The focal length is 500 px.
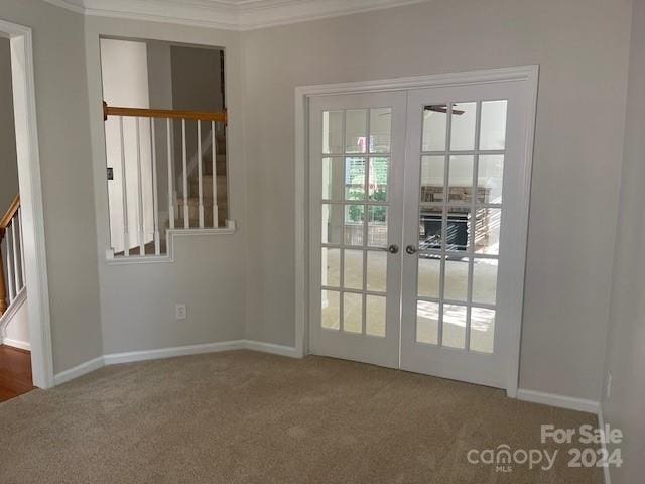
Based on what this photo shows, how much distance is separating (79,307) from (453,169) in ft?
8.86

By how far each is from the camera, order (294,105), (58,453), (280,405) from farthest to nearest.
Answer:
1. (294,105)
2. (280,405)
3. (58,453)

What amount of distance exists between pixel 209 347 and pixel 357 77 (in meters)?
2.33

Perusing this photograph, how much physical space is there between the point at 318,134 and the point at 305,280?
1092 millimetres

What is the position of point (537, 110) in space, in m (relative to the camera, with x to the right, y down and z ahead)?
(1.25, -0.76, 2.92)

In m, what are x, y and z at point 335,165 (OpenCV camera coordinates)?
(0.09, -0.55, 3.65)

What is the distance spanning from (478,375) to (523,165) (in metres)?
1.39

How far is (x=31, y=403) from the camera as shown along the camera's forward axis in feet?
10.1

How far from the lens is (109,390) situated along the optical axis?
129 inches

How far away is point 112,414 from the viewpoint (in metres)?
2.95

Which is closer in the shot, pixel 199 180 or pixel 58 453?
pixel 58 453

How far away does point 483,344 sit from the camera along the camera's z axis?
3311 mm

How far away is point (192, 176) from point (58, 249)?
4.97ft

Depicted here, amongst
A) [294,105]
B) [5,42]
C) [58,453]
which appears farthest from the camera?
[5,42]

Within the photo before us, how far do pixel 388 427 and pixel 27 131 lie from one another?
276 cm

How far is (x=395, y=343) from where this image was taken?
3588mm

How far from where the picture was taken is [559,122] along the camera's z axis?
2879 millimetres

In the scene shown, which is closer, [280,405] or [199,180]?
[280,405]

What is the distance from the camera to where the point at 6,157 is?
5691 millimetres

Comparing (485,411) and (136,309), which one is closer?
(485,411)

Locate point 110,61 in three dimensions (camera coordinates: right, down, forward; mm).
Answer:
(-2113, -1802, 5012)

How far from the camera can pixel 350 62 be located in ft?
11.3

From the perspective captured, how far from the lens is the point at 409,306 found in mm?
3506
